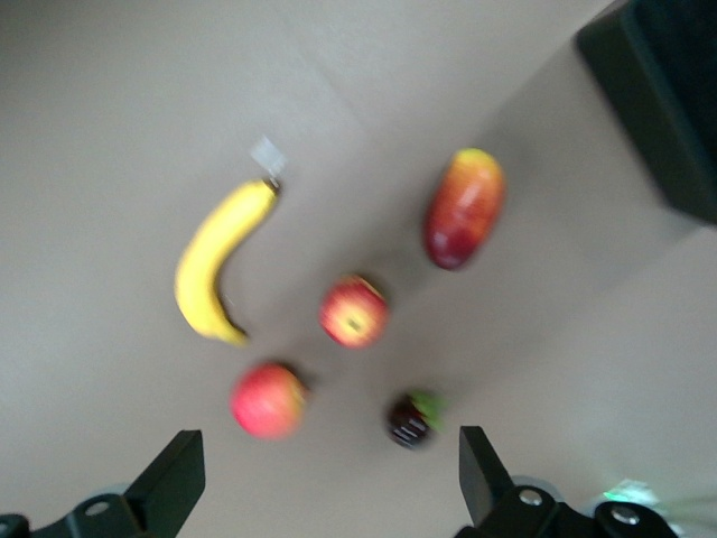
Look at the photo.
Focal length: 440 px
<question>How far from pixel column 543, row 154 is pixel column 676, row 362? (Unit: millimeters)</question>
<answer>about 326mm</answer>
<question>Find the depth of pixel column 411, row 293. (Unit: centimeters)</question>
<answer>about 49.4cm</answer>
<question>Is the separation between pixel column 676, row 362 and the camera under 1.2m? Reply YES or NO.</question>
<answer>YES</answer>
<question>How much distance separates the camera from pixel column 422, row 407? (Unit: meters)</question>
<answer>about 0.501m</answer>
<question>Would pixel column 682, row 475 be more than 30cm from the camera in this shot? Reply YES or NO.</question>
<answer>YES</answer>
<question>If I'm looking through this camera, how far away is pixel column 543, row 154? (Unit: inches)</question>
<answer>about 17.7in</answer>
